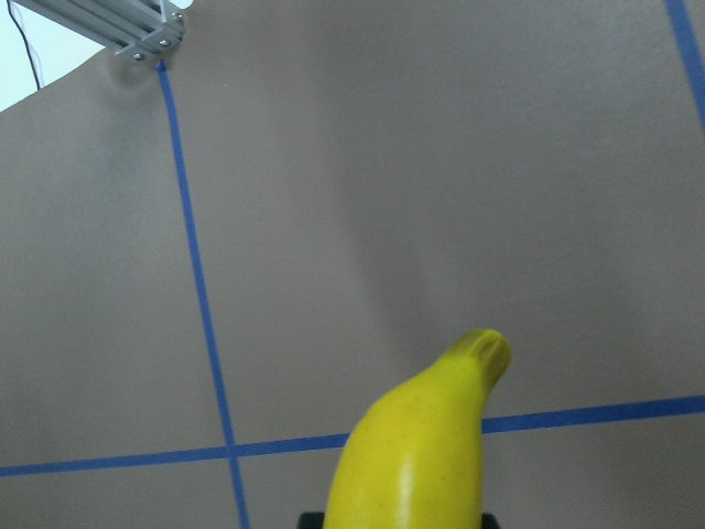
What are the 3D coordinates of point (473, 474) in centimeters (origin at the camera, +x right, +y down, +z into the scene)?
(2.9, 5.2, 12.4)

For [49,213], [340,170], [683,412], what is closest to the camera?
[683,412]

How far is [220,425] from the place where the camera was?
0.465 metres

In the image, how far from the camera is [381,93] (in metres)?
0.388

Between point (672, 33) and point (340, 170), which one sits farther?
point (340, 170)

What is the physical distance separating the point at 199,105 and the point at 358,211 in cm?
20.2

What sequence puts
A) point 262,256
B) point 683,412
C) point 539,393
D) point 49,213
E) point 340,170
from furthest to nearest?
1. point 49,213
2. point 262,256
3. point 340,170
4. point 539,393
5. point 683,412

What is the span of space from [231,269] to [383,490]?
0.367m

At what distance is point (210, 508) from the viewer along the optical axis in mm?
471

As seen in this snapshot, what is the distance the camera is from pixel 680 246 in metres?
0.292

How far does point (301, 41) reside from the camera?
42.4 cm

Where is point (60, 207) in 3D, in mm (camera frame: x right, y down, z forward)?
(-341, -64, 591)

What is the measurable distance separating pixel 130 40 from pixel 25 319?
37.5 centimetres

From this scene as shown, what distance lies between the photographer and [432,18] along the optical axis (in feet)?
1.208

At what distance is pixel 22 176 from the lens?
628 mm

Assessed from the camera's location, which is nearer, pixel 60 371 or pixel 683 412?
pixel 683 412

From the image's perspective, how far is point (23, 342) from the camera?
62.8 centimetres

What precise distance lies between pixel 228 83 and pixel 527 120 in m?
0.270

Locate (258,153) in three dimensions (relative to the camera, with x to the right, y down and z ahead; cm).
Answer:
(-8.3, -9.6, 44.6)

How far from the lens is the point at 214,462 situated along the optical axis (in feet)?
1.539

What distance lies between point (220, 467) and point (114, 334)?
7.49 inches

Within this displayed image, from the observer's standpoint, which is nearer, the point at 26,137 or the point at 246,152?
the point at 246,152

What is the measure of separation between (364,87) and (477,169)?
0.114m
